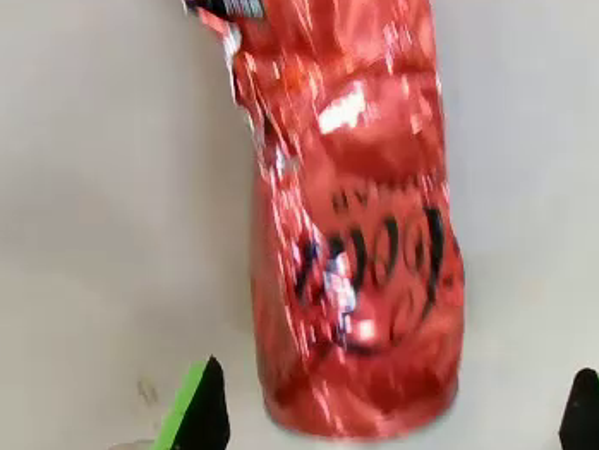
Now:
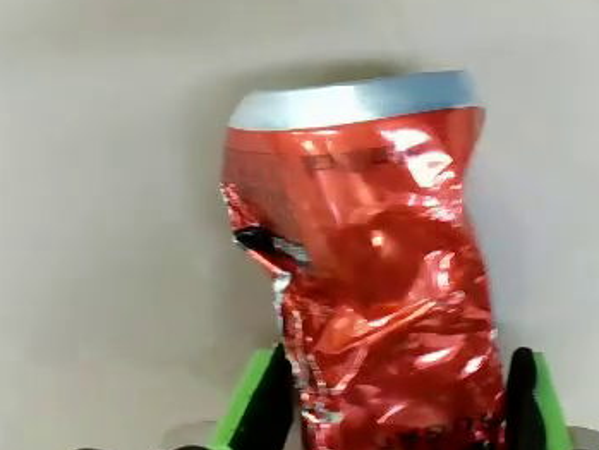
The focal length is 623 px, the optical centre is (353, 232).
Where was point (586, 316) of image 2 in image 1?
[520, 123]
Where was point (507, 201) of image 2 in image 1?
[441, 6]
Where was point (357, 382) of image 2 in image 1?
[313, 133]
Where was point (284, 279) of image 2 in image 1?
[235, 41]
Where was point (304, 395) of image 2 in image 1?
[261, 154]
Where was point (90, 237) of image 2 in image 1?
[42, 41]
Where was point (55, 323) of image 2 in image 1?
[6, 131]
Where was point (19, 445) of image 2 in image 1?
out of view
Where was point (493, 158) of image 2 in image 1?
out of view
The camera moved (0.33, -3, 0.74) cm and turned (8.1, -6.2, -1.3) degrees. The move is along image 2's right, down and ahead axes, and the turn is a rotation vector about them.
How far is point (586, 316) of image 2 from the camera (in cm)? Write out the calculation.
Match in image 1: (520, 123)
Lens distortion: too large to triangulate
Depth ≈ 16.9 cm
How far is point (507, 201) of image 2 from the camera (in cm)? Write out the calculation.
Match in image 1: (441, 6)
Lens distortion: too large to triangulate
Depth ≈ 15.8 cm
